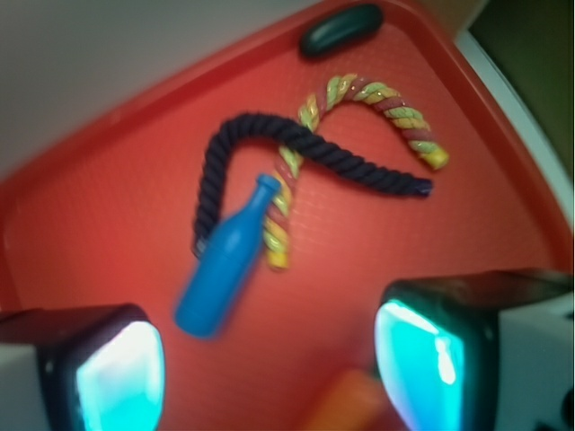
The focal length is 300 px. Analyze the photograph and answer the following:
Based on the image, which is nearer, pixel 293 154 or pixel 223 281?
pixel 223 281

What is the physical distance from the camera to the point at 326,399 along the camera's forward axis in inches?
6.94

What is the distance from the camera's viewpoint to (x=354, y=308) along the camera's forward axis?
0.641ft

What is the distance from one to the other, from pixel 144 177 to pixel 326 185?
0.434 feet

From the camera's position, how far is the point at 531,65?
0.204 m

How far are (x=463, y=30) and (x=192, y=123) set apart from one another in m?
0.216

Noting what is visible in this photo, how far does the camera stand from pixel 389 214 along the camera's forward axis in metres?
0.204

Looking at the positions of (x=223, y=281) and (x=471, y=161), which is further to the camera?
(x=471, y=161)

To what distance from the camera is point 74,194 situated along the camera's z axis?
0.215m

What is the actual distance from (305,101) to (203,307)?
0.159 m

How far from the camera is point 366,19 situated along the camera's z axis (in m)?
0.214

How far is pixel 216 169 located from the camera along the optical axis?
0.197 meters

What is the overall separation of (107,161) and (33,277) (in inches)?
4.05

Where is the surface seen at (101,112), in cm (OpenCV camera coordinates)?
(-12.7, -8.0, 21.3)

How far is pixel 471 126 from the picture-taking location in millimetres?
212

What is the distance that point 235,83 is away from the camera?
22.3 centimetres

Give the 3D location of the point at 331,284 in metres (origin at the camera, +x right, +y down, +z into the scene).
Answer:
(0.039, 0.043, 0.199)

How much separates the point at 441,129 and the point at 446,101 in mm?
24

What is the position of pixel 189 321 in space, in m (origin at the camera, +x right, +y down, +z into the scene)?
(-0.048, 0.058, 0.169)

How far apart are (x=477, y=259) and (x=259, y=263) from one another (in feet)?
0.493

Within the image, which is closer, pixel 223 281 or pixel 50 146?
pixel 223 281
